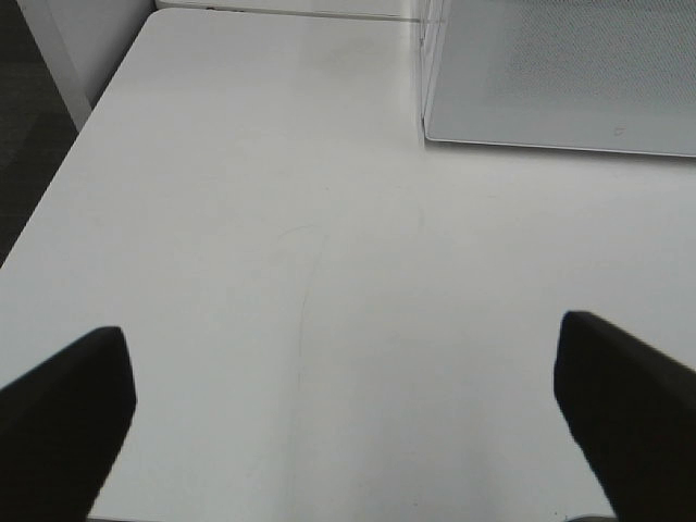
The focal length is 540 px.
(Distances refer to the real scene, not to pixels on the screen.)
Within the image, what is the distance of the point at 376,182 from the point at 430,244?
0.286 feet

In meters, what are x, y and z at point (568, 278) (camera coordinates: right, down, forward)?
(0.184, 0.034, 0.447)

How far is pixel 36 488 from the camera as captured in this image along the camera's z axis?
0.086 meters

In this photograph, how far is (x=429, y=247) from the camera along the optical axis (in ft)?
1.528

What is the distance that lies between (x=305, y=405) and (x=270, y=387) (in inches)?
1.11

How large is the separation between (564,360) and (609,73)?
421mm

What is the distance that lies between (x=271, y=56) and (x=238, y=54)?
0.128 feet

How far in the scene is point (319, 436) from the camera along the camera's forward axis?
0.361m

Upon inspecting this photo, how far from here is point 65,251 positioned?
1.494 feet

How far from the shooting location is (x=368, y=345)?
0.405 m

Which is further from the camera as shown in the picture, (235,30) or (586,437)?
(235,30)

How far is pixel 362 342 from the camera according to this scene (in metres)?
0.407

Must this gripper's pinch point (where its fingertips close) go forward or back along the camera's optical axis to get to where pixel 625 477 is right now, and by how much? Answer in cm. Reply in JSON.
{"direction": "back", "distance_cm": 2.3}

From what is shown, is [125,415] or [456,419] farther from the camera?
[456,419]

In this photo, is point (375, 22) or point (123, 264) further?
point (375, 22)

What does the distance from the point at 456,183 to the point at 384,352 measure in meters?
0.196

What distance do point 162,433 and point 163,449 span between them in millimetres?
11

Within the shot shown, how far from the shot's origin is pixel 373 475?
0.346m

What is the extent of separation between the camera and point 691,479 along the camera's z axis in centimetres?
8.0

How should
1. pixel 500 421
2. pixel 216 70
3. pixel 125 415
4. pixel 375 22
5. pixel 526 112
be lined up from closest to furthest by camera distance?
pixel 125 415 < pixel 500 421 < pixel 526 112 < pixel 216 70 < pixel 375 22

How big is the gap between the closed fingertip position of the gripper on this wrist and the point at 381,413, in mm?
268

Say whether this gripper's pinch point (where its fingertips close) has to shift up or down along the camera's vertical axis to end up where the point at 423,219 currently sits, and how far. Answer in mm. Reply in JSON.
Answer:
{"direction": "up", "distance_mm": 48}

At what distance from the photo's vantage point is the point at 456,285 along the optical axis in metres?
0.441

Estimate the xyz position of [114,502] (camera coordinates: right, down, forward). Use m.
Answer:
(-0.142, 0.163, 0.333)

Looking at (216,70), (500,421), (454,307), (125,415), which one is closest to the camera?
(125,415)

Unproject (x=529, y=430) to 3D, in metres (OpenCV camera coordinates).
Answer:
(0.124, 0.131, 0.367)

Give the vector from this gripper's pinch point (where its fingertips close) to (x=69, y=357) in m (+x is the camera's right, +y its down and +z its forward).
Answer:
(-0.052, -0.009, -0.020)
